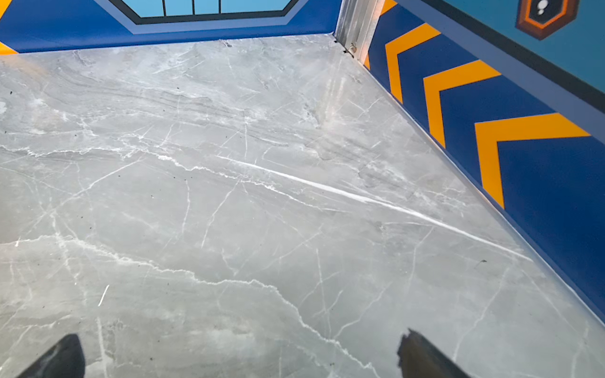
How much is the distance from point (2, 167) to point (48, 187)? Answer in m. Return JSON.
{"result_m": 0.046}
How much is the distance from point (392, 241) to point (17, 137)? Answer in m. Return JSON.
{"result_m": 0.306}
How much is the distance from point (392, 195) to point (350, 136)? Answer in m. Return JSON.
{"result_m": 0.068}
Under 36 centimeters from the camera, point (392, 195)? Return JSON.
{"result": true}
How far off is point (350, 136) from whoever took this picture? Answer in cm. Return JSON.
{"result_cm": 30.4}
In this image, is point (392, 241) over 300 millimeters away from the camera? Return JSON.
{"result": false}
